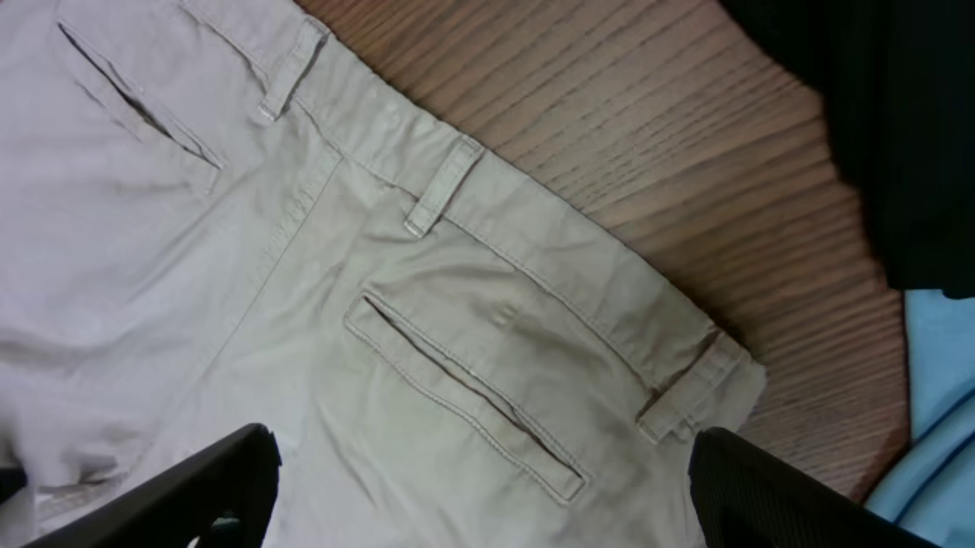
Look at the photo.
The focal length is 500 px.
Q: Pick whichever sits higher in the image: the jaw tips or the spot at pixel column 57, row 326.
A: the spot at pixel column 57, row 326
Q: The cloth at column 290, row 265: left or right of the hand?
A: left
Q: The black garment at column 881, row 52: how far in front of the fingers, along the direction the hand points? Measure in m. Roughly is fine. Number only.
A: 0.11
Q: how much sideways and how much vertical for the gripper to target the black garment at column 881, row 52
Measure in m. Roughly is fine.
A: right by 0.13 and up by 0.07
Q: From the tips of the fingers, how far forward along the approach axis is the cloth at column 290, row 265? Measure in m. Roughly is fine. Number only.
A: 0.18
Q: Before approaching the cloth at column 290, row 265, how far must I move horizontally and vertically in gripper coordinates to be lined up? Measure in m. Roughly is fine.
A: left by 0.11 and down by 0.04
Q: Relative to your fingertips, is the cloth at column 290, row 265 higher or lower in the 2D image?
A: higher
